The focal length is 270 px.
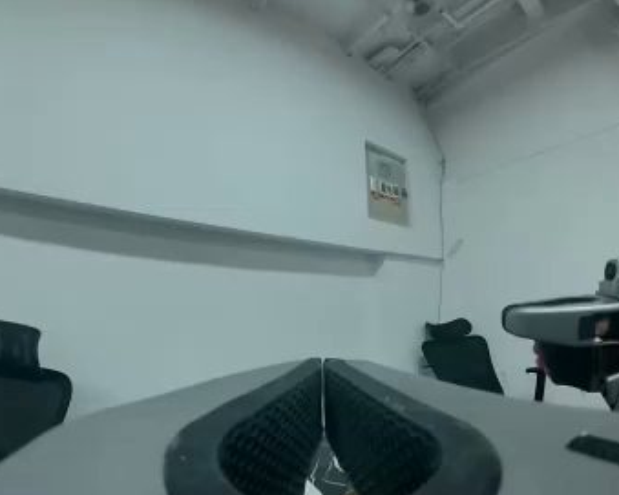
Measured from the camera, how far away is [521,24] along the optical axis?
1.431 m

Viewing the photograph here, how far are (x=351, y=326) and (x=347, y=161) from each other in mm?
994

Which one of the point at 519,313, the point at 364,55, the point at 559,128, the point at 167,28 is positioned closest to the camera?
the point at 519,313

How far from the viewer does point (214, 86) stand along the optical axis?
3.852ft

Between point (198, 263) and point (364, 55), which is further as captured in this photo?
point (364, 55)

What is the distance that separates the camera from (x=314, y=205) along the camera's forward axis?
142.0 centimetres

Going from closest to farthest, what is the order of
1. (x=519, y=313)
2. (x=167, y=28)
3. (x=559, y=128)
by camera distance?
(x=519, y=313) < (x=167, y=28) < (x=559, y=128)

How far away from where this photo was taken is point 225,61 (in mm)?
1215

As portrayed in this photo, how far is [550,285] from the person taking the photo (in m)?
1.381

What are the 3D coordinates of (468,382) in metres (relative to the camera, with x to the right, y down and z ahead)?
(0.967, 0.842, 1.469)

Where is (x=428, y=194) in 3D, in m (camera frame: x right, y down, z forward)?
(0.920, -0.405, 2.001)

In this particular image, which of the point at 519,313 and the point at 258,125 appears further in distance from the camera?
the point at 258,125

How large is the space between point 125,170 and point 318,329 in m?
1.226

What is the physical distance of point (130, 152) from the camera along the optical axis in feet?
3.158

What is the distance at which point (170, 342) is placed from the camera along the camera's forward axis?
1111mm

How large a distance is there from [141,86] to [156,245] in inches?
28.06

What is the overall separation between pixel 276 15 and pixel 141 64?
97.2 centimetres

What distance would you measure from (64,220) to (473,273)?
2.390 m

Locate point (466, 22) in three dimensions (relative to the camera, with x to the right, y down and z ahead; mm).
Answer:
(1140, -1615, 1460)

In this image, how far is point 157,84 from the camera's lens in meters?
1.028

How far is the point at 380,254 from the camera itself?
1715 mm

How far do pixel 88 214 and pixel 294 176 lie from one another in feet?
3.188

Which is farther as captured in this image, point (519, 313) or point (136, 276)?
point (136, 276)
